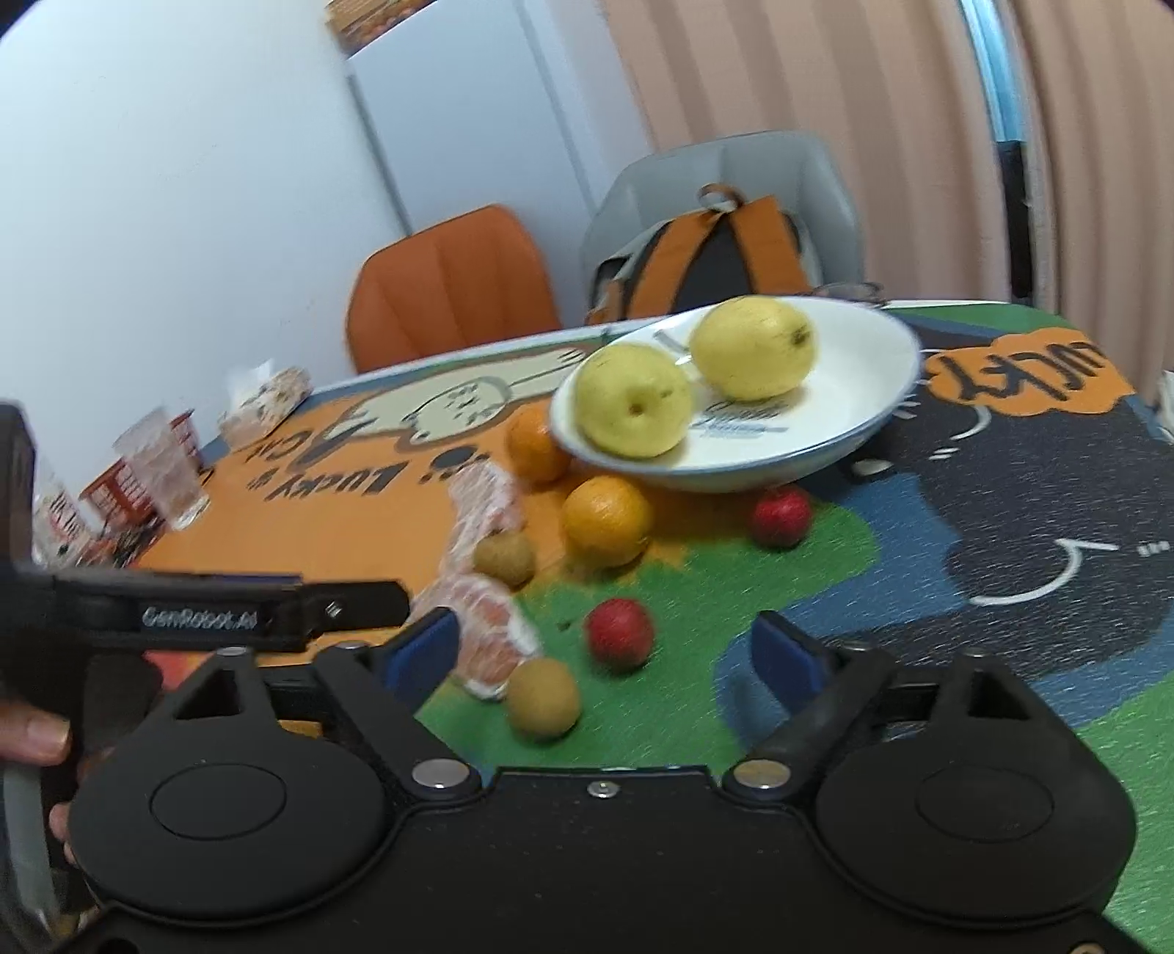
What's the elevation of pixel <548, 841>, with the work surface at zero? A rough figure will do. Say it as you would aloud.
eleven centimetres
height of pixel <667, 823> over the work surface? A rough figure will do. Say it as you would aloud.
ten centimetres
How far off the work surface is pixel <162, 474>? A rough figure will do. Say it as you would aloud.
seven centimetres
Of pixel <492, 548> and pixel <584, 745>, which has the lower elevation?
pixel <584, 745>
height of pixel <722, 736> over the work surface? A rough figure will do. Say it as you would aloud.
zero centimetres
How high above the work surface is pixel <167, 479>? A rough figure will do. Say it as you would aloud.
six centimetres
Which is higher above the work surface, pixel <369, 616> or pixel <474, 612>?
pixel <369, 616>
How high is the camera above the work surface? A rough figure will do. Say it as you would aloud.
sixteen centimetres
